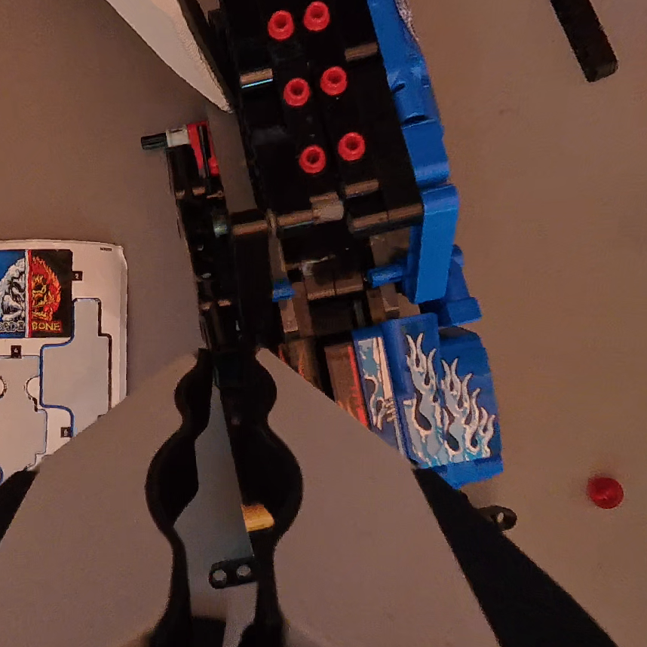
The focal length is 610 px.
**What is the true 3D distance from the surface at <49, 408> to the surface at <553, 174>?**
It comes to 20.5 cm.

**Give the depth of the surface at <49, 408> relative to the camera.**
20.3 cm.

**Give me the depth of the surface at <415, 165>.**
It's roughly 14.7 cm from the lens.

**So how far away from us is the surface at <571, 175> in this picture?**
The camera is 25.6 cm from the surface at <571, 175>.

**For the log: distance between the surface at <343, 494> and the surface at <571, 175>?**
They're about 20.3 cm apart.

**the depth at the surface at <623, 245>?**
Maybe 25.2 cm.

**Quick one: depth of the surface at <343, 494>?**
Looks like 8.9 cm.

